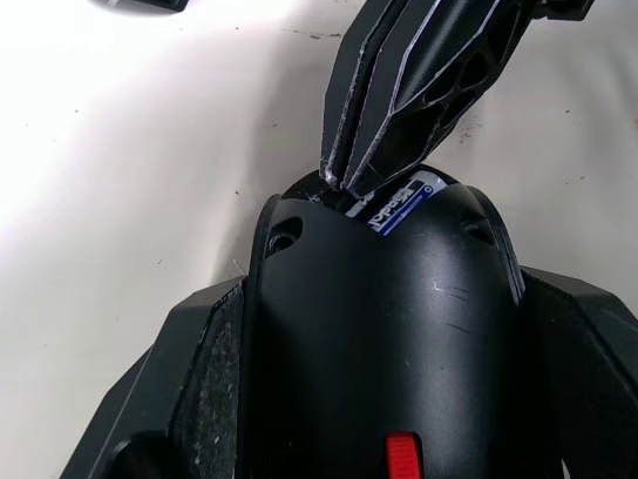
> From the blue-labelled battery near (396, 206), how far is point (569, 319)? [centimetres] Format: JSON
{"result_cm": 3.9}
> Check whether the distance from the camera to point (440, 177) exceeds 8 cm. Format: JSON
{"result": true}
> Is point (581, 139) set back farther from the camera than the blue-labelled battery near (396, 206)? Format: JSON
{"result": true}
> In this picture, how far from the camera is point (365, 44)? [centimetres] Format: JSON
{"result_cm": 9.5}
